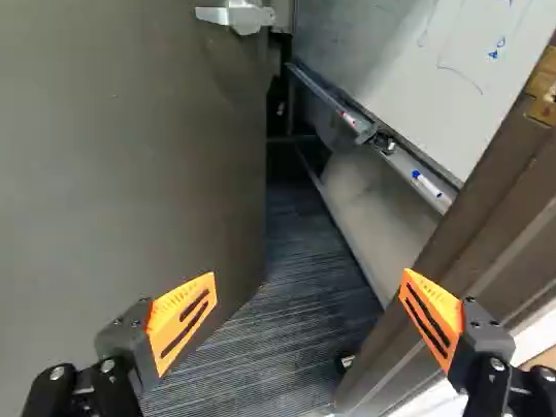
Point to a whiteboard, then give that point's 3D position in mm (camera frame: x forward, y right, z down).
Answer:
[429,46], at (644, 414, -442)

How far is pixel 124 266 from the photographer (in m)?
0.56

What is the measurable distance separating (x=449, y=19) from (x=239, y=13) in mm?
522

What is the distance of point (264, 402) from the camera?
827 mm

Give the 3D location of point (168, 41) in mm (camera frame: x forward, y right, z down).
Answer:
(436, -179, -275)

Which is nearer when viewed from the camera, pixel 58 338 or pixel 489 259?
pixel 489 259

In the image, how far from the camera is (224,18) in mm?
433

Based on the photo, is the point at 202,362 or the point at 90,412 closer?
the point at 90,412

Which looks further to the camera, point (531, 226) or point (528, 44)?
point (528, 44)

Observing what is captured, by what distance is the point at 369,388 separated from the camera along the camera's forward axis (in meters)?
0.49

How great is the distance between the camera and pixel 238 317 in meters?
1.07

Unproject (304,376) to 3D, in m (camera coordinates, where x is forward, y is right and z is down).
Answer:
(0.891, 0.102, 0.639)

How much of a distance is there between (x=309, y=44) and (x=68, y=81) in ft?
4.68

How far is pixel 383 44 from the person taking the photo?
834 millimetres

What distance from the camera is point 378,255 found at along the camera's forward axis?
3.745 ft

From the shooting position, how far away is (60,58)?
0.35 metres

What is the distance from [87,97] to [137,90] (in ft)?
0.24

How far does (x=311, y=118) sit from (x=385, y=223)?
117.2cm
